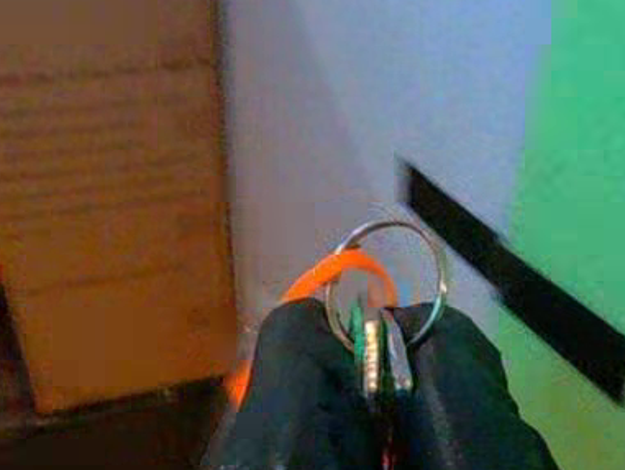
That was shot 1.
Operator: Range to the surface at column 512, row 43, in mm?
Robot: About 173 mm from the camera.
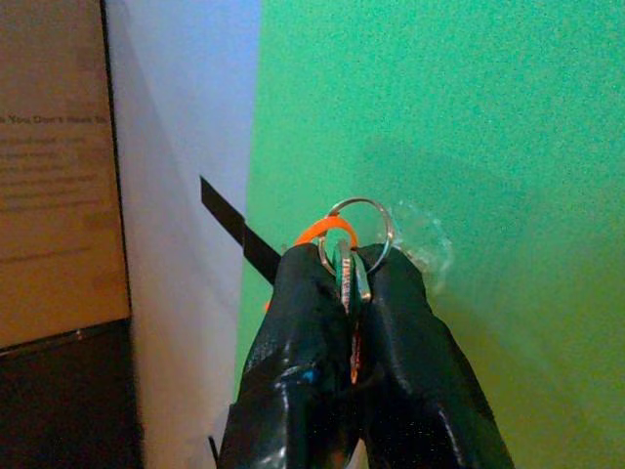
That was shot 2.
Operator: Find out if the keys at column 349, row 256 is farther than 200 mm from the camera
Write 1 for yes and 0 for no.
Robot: 0
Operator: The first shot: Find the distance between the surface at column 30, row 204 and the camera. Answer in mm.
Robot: Depth: 451 mm.
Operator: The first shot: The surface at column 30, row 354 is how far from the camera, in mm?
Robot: 491 mm or so.
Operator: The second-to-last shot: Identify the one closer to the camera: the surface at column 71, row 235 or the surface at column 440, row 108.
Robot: Should be the surface at column 440, row 108.
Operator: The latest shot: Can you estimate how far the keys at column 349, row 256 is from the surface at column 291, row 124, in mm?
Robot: Best guess: 76 mm.
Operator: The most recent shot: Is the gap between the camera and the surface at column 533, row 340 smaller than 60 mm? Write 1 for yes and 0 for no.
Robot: 0
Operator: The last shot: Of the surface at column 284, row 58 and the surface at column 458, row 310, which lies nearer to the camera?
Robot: The surface at column 458, row 310 is closer to the camera.
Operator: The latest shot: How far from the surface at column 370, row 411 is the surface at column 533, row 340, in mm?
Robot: Around 46 mm.
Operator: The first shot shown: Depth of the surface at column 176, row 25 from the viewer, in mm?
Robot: It's 445 mm away.
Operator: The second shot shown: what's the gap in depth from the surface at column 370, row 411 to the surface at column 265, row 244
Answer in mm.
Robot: My estimate is 120 mm.
